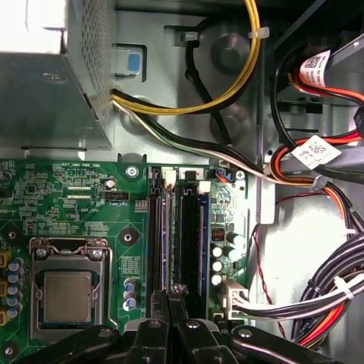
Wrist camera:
need width of the processor socket at (68,292)

About 31mm, judging by the image.

Give me the range from the camera to the processor socket at (68,292).

That's 191mm.

